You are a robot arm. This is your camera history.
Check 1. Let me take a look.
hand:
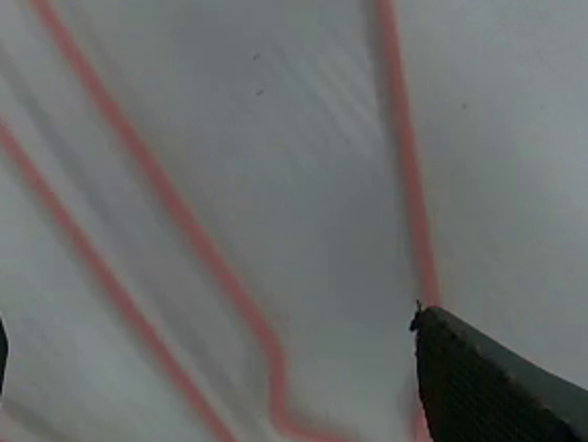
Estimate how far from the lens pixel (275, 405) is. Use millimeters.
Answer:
About 215 mm.
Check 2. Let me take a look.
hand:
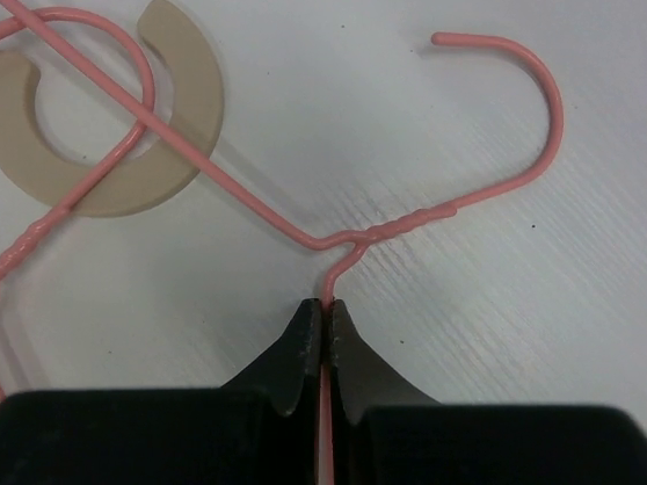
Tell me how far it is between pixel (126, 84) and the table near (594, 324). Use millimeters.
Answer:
About 182 mm.
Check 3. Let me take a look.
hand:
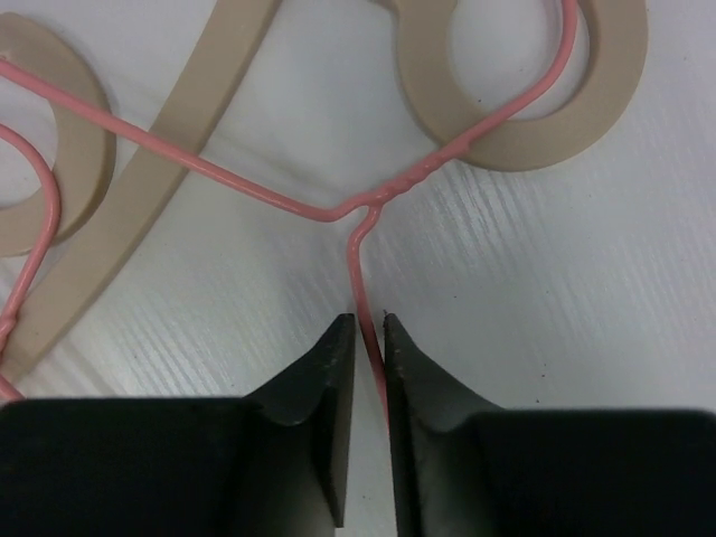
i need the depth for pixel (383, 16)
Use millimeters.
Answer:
About 140 mm.
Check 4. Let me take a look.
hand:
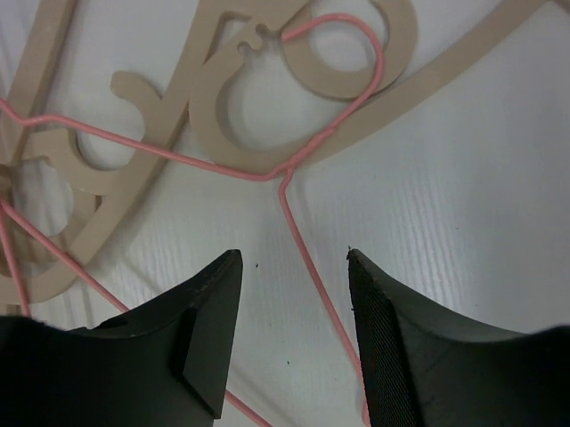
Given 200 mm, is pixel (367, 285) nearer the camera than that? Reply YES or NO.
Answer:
YES.
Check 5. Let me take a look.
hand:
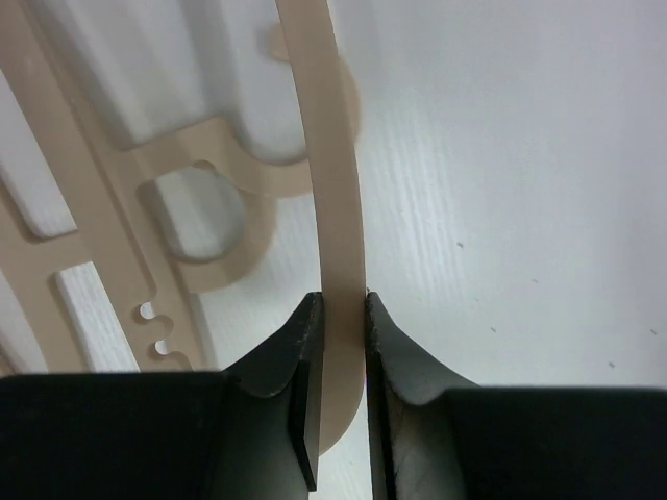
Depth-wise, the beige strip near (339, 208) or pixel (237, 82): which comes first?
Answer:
The beige strip near (339, 208).
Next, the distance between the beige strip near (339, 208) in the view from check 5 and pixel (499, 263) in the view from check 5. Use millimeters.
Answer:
About 150 mm.
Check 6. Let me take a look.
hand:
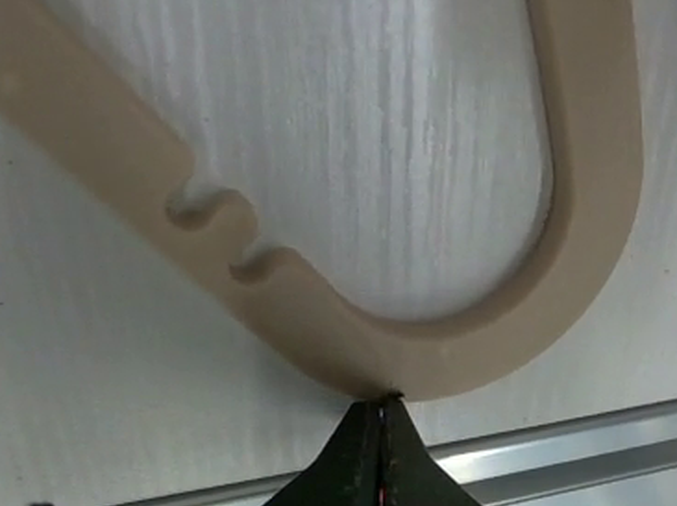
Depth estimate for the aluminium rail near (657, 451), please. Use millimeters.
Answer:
About 175 mm.
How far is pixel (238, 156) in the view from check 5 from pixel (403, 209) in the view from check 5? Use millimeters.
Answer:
About 92 mm.
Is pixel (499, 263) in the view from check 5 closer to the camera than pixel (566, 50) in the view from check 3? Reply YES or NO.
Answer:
NO.
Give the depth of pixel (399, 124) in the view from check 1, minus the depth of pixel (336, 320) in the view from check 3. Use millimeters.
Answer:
78 mm.
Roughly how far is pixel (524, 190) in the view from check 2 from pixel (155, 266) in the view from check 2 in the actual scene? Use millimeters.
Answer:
About 129 mm.
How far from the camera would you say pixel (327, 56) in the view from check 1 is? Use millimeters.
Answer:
About 216 mm.
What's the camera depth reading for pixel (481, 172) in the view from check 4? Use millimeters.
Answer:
About 204 mm.
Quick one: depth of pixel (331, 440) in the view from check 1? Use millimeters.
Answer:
About 217 mm.
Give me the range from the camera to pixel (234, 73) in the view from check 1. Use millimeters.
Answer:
About 213 mm.
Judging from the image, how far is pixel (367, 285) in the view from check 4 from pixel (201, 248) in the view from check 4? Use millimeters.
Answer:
About 137 mm.
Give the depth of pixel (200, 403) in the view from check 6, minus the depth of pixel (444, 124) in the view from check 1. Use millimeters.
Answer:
-84 mm.
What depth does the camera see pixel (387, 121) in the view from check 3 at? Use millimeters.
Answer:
About 144 mm.
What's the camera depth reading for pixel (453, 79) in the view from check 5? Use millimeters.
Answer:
About 214 mm.
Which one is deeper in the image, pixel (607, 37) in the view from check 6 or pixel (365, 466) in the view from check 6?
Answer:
Pixel (607, 37) in the view from check 6.
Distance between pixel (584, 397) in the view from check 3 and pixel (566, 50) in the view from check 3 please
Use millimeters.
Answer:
About 118 mm.
